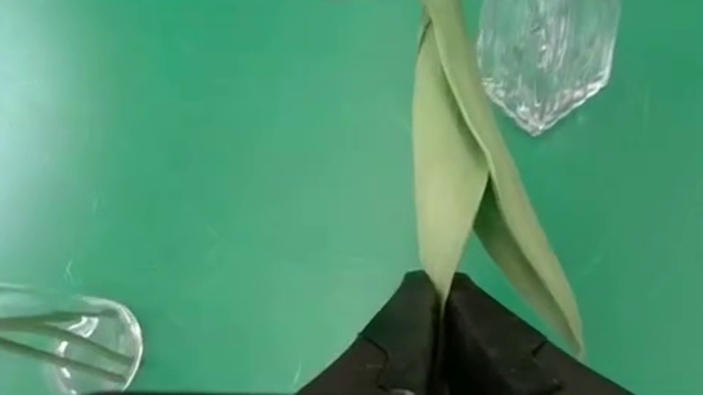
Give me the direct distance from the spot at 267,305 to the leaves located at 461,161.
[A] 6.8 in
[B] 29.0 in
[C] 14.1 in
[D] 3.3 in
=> [A] 6.8 in
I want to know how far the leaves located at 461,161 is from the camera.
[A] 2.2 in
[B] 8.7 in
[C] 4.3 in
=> [C] 4.3 in
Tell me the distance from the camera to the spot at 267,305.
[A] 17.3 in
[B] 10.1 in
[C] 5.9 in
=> [B] 10.1 in
